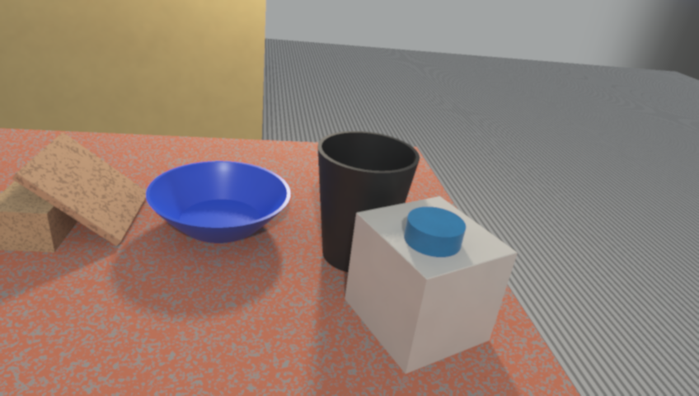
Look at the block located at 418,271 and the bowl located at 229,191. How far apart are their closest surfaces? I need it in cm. 9 cm
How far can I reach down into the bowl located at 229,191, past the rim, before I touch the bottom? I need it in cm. 3 cm
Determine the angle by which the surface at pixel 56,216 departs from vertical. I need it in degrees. 0°
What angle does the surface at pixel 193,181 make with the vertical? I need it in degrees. 40°
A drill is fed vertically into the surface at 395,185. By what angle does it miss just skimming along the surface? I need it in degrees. 7°
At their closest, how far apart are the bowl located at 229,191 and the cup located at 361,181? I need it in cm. 3 cm
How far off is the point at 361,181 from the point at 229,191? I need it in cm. 18 cm
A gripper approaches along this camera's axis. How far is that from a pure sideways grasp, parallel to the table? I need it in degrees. 28°
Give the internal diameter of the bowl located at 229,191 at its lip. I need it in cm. 12 cm
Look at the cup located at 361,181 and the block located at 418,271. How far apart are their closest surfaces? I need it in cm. 1 cm
